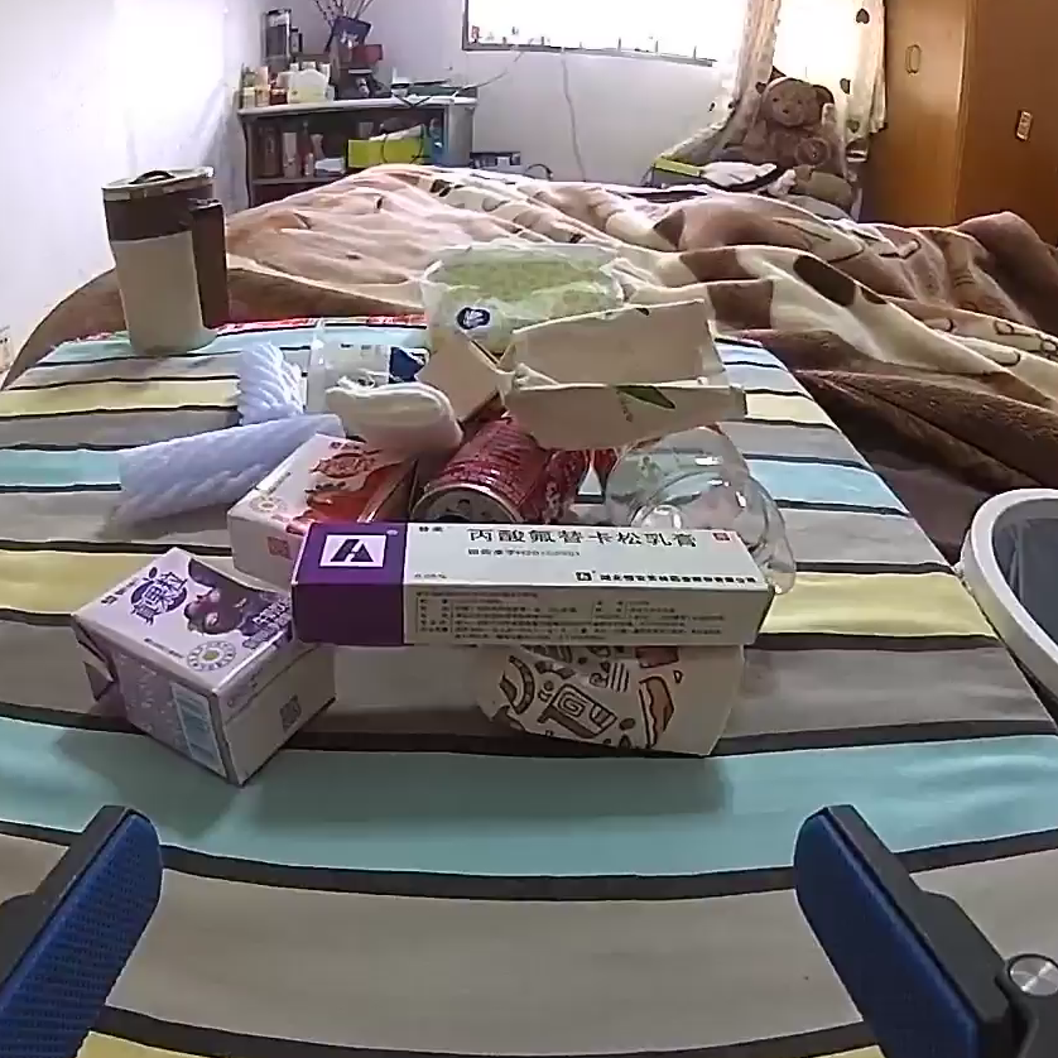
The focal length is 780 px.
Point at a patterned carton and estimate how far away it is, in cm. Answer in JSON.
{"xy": [602, 700], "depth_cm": 22.1}
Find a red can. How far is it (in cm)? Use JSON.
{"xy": [503, 474], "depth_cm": 27.4}
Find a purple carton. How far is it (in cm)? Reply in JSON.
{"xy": [198, 655], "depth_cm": 20.6}
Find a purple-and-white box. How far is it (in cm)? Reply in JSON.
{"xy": [534, 580], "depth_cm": 20.6}
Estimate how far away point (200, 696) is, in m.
0.20
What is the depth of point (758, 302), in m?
0.76
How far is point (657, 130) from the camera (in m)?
2.36
